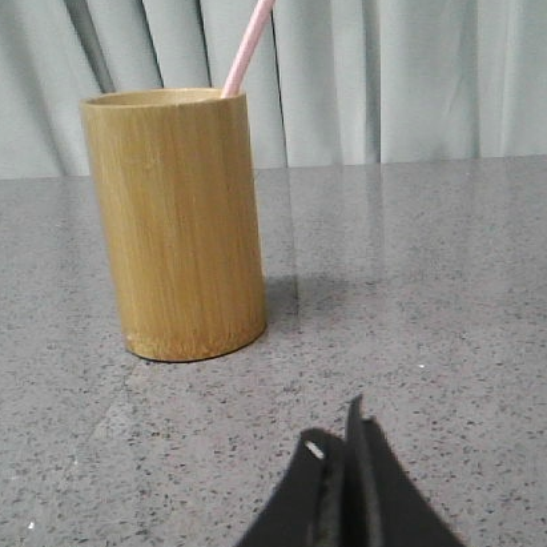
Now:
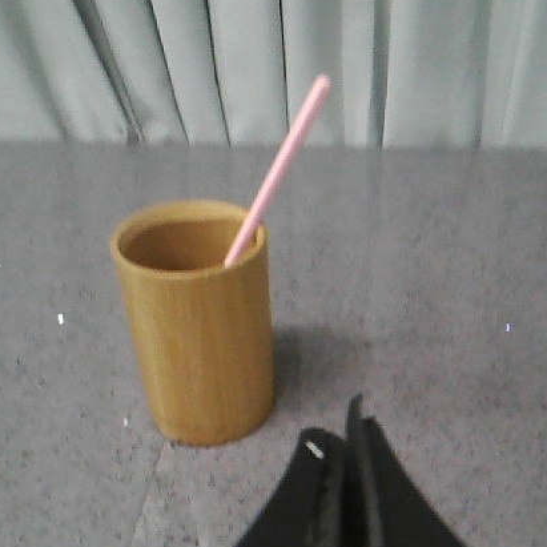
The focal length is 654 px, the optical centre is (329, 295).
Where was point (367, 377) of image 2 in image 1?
[371, 306]
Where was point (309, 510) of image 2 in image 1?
on the gripper
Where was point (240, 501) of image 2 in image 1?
[222, 401]
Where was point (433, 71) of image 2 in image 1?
[425, 81]
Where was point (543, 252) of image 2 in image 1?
out of view
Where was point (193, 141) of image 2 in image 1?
hidden
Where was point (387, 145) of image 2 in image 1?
[386, 162]
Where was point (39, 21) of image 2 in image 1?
[42, 57]
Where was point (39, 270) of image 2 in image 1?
[21, 254]
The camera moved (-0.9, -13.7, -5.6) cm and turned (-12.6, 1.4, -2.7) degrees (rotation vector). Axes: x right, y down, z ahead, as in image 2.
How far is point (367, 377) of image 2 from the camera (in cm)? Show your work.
In image 1: (371, 306)
Lens distortion: small
Corrected for the turn = (371, 306) rotated by (12.6, -1.4, 2.7) degrees = (358, 162)
Shift in y = 162 - 377 = -215 px
Pixels from centre = 162 - 295 = -133 px
Depth = (focal length * move down - pixels from centre * move ahead) / shift = (654 * (-13.7) - (-133) * (-5.6)) / (-215) = (-8959.8 - 744.8) / (-215) = -9704.6 / (-215) = 45.1 cm
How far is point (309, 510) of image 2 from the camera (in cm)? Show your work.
In image 1: it moves with the camera, so can't triangulate
Depth by eye ~ 8.4 cm
